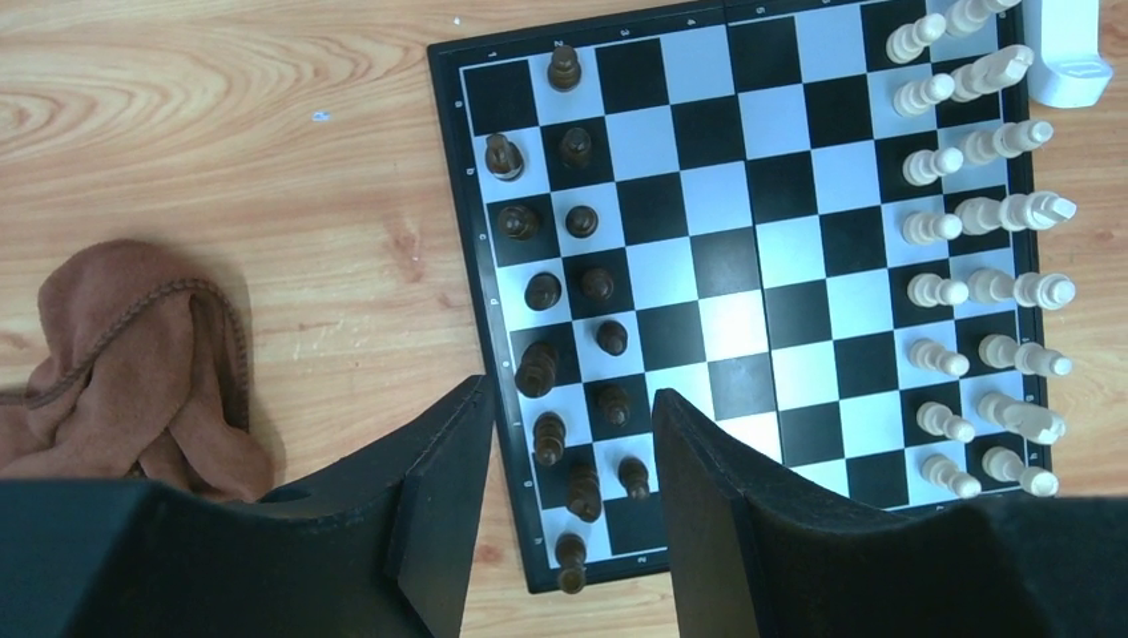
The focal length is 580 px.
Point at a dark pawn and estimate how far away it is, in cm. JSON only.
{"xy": [569, 544], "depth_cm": 29.2}
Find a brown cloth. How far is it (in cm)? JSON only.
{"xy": [131, 404], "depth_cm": 25.8}
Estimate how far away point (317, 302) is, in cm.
29.7
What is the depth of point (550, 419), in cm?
28.1
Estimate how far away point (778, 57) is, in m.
0.271
